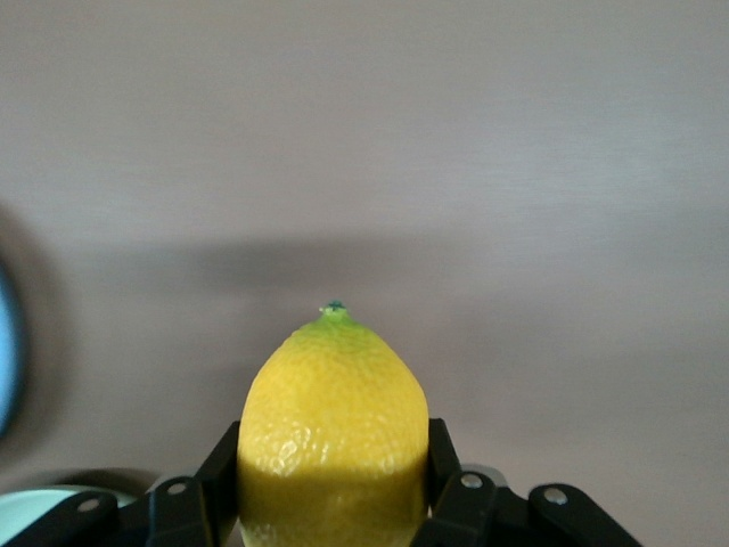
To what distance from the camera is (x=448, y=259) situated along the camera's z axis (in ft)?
0.788

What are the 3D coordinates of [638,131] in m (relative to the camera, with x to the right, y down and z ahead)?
(0.139, -0.074, 0.224)

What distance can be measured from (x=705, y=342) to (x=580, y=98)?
145 millimetres

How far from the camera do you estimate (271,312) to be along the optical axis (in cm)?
25.3

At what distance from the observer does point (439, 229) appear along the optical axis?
239 millimetres

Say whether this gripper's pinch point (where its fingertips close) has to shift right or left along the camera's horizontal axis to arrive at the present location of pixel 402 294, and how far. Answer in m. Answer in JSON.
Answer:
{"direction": "right", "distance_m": 0.030}

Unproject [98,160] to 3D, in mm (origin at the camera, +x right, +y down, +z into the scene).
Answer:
(-155, -67, 252)

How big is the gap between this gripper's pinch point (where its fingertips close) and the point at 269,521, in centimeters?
5.9

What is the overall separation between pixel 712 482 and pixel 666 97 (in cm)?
20.8

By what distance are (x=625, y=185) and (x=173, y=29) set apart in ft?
0.843

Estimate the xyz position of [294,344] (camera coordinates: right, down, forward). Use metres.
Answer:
(-0.021, 0.020, 0.125)

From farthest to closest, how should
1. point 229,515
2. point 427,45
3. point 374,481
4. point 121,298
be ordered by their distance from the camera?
point 121,298 > point 427,45 > point 229,515 > point 374,481

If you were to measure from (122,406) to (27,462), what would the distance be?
77 mm

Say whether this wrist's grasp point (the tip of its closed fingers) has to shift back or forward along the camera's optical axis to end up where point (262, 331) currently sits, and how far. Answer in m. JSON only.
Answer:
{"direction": "forward", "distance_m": 0.091}

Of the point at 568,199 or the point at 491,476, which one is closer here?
the point at 491,476

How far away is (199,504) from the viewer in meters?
0.105

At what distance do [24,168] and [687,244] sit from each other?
37.3cm

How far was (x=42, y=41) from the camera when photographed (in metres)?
0.247

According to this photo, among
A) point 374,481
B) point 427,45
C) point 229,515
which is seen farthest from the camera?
point 427,45

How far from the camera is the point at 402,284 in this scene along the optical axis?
0.244 meters

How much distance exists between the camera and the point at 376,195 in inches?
9.45

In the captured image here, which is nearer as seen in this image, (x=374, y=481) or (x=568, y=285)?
(x=374, y=481)

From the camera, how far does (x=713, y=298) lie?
0.230 meters

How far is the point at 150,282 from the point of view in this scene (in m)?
0.258

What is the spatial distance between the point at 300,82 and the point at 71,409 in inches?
9.50

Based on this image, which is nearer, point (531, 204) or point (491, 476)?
point (491, 476)

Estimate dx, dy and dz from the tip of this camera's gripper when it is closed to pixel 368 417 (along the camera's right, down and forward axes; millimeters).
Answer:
(11, -25, -57)
